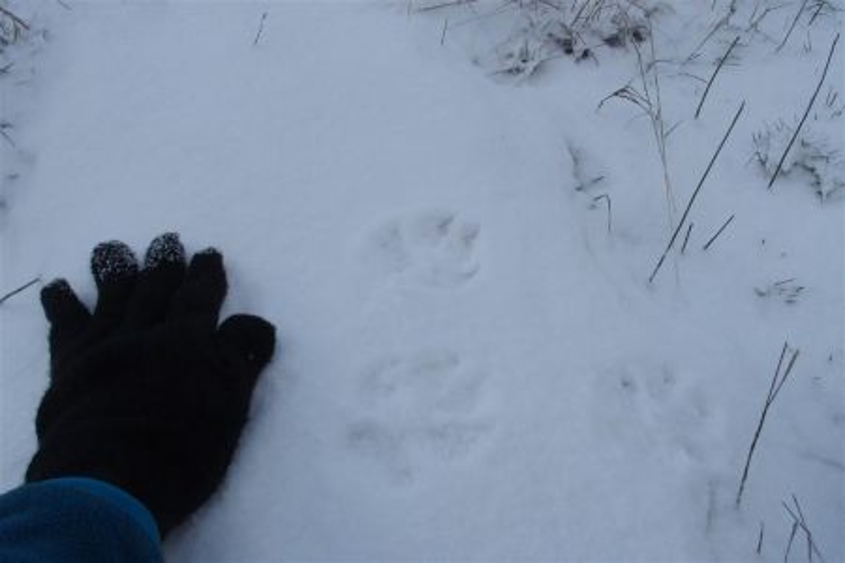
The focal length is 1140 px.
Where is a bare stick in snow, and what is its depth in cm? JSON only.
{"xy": [695, 194], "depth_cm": 73.4}
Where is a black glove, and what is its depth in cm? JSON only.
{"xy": [147, 378], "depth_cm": 69.4}
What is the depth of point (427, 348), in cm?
70.5
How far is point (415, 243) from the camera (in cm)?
74.7
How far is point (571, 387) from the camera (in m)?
0.69
